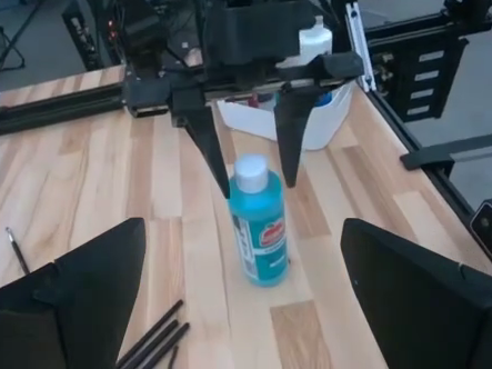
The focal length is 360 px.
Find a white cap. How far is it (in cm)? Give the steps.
Position in the image: (252, 162)
Edges: (251, 153), (251, 192)
Span in the image = 192 − 153 = 39 px
Real span ≈ 3.2 cm
Distance from the camera = focal length × real span / span in the image = 360 × 3.2 / 39 = 29.5 cm
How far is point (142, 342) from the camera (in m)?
0.368
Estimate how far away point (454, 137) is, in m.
1.641
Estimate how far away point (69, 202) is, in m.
0.541
